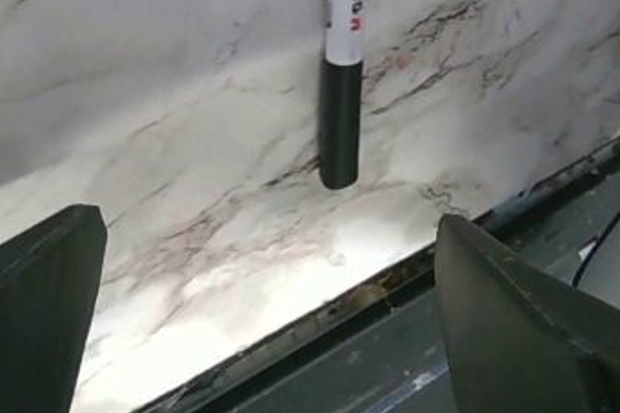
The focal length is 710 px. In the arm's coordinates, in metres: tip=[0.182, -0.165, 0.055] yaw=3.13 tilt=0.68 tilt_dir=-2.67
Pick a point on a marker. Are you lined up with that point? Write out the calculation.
Marker: at (340, 91)
Where the gripper would land if lowered vertically: (162, 138)
Gap right in the picture ≈ 0.052 m
Gap up in the picture ≈ 0.000 m
Picture right, in the arm's axes = (cos(yaw), sin(yaw)) = (cos(3.13), sin(3.13)) = (-1.000, 0.012)
Picture up, in the arm's axes = (-sin(yaw), cos(yaw)) = (-0.012, -1.000)
Move = gap right × picture right + gap up × picture up = 0.052 × (-1.000, 0.012) + 0.000 × (-0.012, -1.000) = (-0.052, 0.001) m
Goal = tip + move = (0.182, -0.165) + (-0.052, 0.001) = (0.130, -0.164) m
Distance to move = √((-0.052)² + 0.001²) = 0.052 m
Lined up (within 0.02 m)? 0.052 ≥ 0.02, so no
